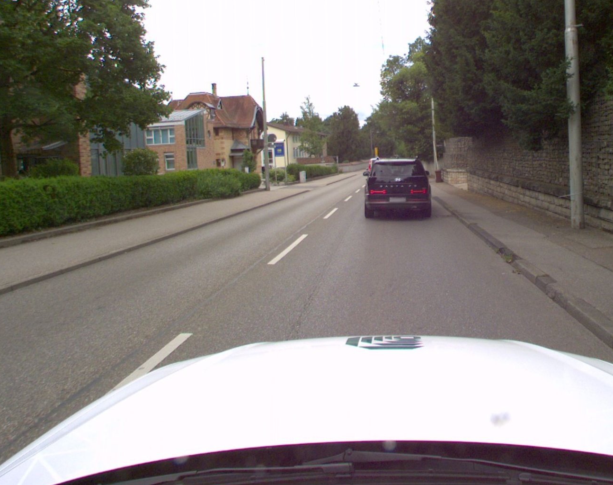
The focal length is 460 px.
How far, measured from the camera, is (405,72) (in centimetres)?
4104

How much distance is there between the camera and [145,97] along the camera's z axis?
622 inches

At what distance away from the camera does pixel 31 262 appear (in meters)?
9.29

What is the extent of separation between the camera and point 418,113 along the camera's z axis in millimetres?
40714

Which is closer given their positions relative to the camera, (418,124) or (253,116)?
(418,124)

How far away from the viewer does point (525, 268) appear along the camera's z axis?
5.98 m

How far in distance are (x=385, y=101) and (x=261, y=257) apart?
38.9 m

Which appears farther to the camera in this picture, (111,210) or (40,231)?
(111,210)

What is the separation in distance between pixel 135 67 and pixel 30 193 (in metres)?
6.15

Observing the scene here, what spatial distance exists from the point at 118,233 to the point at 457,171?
68.7 feet

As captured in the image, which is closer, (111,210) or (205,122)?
(111,210)

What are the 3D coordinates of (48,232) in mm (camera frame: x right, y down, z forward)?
(-6256, -372, 12658)

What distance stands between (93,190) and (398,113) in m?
33.7

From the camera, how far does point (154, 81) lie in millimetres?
16928

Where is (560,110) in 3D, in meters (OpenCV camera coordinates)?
(4.76, -2.39, 7.73)

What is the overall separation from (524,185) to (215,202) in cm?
1388

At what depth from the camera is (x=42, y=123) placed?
1849cm

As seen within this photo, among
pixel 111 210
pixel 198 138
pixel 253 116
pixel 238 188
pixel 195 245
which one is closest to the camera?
pixel 195 245

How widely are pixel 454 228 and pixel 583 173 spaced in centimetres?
300

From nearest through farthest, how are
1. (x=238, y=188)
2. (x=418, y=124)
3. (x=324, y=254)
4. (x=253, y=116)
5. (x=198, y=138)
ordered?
(x=324, y=254), (x=238, y=188), (x=418, y=124), (x=198, y=138), (x=253, y=116)

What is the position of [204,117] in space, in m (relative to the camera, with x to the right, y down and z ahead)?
(-10.34, -12.91, 48.45)

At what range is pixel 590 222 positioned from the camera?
821 cm

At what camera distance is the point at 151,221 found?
15.1m
